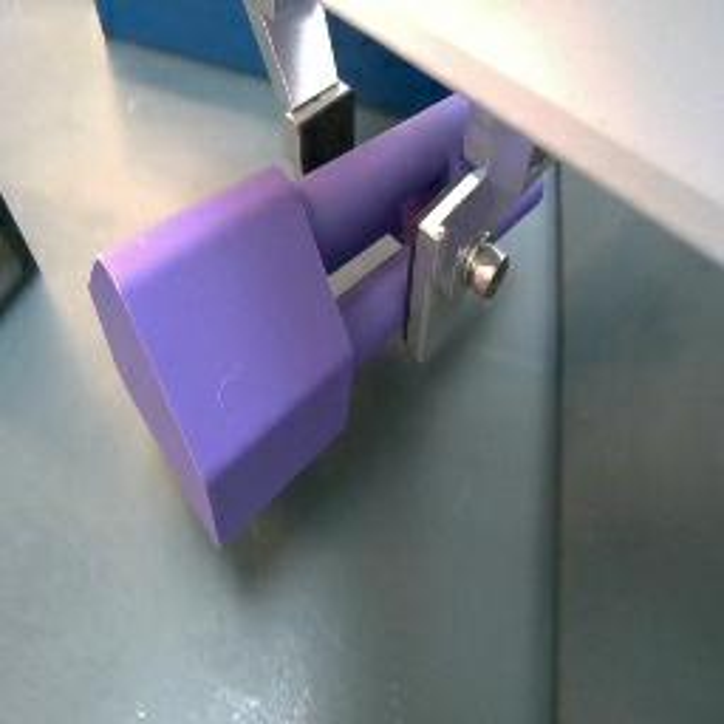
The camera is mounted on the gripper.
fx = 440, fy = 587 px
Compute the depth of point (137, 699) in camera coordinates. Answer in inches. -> 4.4
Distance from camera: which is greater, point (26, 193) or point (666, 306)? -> point (26, 193)
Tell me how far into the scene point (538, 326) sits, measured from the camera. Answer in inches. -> 7.1
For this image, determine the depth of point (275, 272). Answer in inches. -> 3.6
